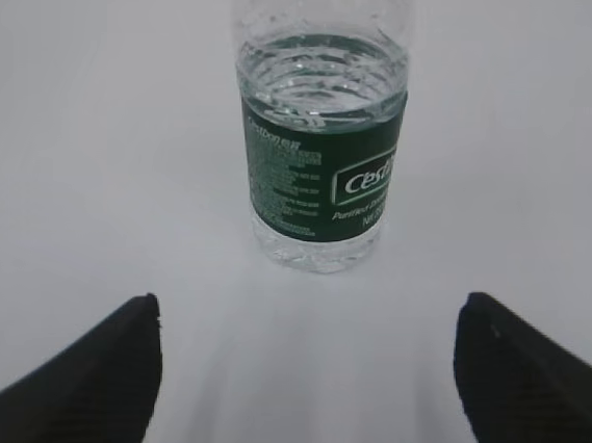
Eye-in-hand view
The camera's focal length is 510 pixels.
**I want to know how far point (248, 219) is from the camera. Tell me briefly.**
Somewhere near 9.6 in.

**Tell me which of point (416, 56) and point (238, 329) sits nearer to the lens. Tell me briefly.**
Pretty sure it's point (238, 329).

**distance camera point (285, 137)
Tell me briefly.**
It's roughly 6.6 in from the lens.

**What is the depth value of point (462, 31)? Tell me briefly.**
Estimated at 14.3 in.

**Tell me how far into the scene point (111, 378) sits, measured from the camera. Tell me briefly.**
About 3.7 in.

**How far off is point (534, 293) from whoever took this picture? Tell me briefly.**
The camera is 8.4 in from point (534, 293).

